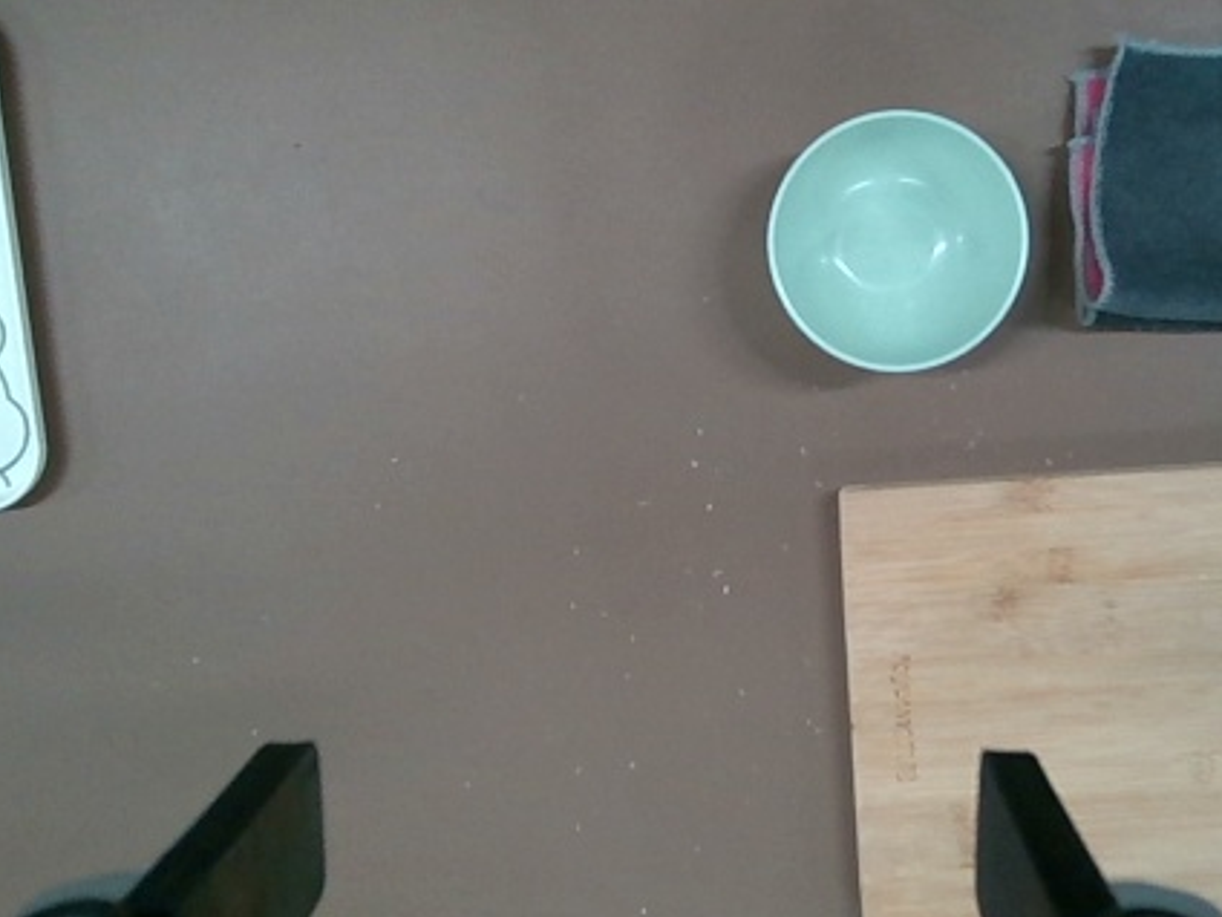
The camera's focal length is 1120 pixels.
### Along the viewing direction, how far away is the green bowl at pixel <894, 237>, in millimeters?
556

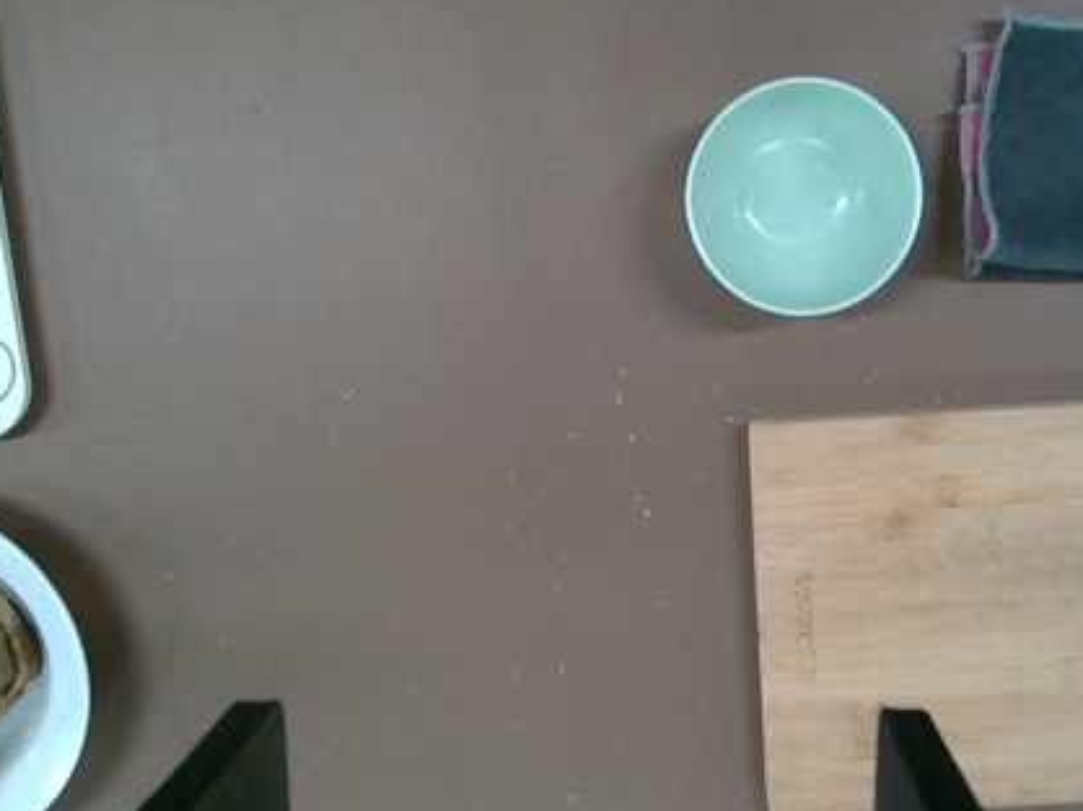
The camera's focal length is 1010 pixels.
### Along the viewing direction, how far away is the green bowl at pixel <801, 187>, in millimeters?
548

